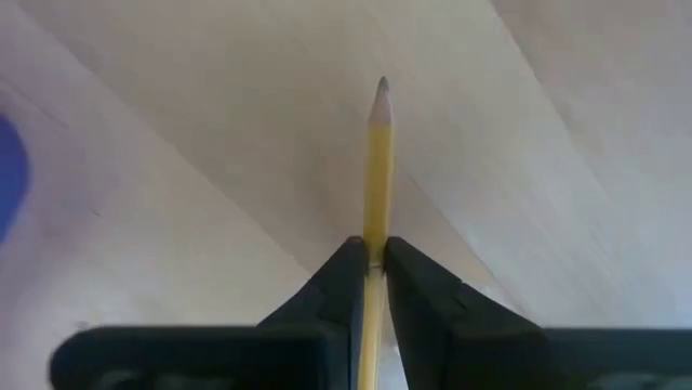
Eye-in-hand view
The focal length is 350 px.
(1) How far must you still advance to be level with the pencil at 377,163, in inches?
Solution: 0.3in.
(2) how far left right up down to get on the pencil at 377,163
A) left 0.0in; down 1.1in
B) left 0.0in; up 1.1in
Solution: B) left 0.0in; up 1.1in
